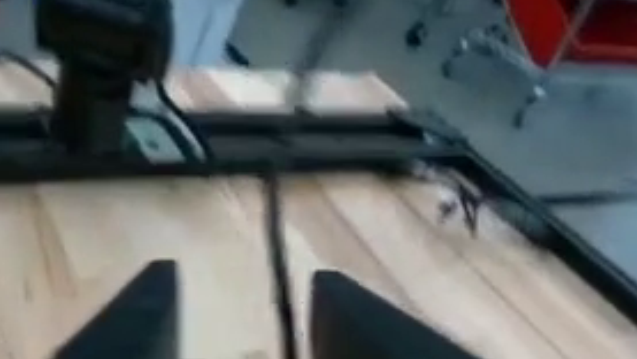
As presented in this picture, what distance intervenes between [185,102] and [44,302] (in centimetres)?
29.1

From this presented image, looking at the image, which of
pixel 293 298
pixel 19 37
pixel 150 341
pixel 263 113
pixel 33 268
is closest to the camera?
pixel 150 341

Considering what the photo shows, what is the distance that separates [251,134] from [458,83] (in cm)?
280.9

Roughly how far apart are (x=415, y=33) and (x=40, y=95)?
3171 millimetres

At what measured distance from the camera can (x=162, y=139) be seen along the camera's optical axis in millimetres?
541

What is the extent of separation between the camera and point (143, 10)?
44.5cm

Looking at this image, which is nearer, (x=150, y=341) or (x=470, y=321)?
(x=150, y=341)

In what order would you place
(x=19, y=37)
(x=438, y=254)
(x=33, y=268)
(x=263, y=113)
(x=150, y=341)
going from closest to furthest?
(x=150, y=341) → (x=33, y=268) → (x=438, y=254) → (x=263, y=113) → (x=19, y=37)

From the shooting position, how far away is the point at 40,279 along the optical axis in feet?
1.358

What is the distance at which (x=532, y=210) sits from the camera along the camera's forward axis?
0.668 metres

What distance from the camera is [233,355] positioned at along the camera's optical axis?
0.422 m

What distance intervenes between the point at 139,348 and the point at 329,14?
3.606 metres

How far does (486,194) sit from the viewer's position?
0.689 meters

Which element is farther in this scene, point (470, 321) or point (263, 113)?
point (263, 113)

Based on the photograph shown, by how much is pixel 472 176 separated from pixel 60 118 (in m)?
0.383

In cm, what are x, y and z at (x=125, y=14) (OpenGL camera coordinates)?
(-11.9, 10.1, -44.2)

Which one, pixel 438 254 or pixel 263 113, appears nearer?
pixel 438 254

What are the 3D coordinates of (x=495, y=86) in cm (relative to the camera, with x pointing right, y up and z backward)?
(74.9, 41.1, -345.9)

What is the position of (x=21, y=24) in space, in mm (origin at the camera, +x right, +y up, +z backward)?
(-851, 447, -2014)

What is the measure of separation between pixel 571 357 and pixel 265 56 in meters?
2.475

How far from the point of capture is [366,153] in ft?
2.170

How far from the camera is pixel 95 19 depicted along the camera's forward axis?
0.442 m

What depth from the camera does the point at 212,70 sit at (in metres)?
0.732
